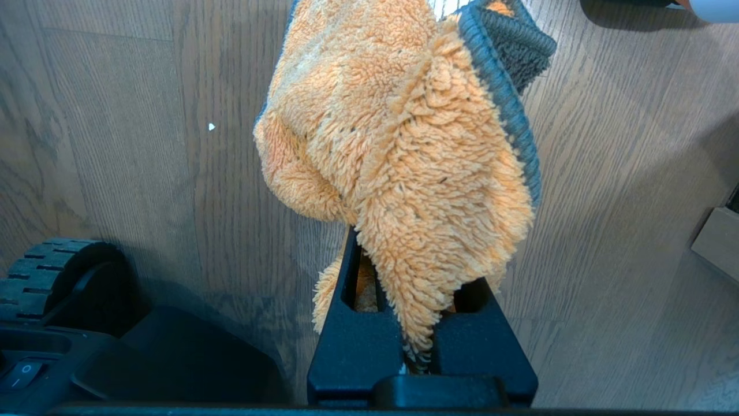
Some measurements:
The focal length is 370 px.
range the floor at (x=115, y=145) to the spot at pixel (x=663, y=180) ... 0.630 metres
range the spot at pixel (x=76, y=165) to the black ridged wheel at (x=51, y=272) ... 0.127 metres
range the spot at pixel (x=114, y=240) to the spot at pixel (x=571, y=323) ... 0.620 metres
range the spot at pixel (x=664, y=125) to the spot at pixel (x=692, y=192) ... 0.098 metres
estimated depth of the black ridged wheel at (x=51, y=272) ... 0.367 metres
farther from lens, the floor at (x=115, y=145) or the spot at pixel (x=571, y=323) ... the spot at pixel (x=571, y=323)
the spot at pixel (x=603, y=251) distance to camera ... 0.463 metres
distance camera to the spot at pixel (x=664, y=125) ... 0.397 metres
